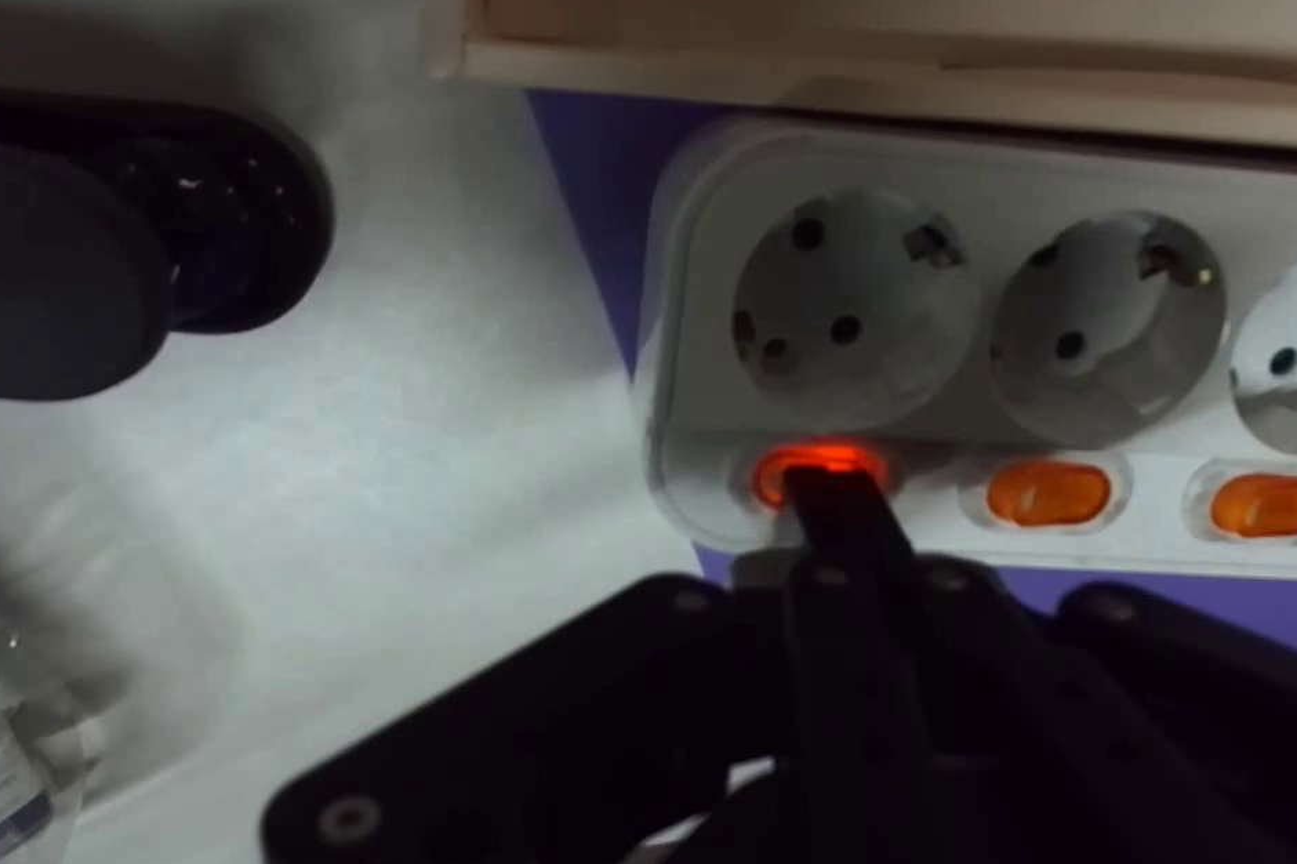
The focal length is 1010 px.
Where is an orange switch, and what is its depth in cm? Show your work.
Pixel: (1047, 494)
Edge pixels: (988, 493), (1110, 493)
Span in the image = 1110 - 988 = 122 px
Physical span ≈ 2.2 cm
Distance from the camera = focal length * physical span / span in the image = 1010 * 2.2 / 122 = 18.2 cm
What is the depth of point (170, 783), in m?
0.233
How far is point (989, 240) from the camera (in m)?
0.159
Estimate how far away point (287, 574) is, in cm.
21.5
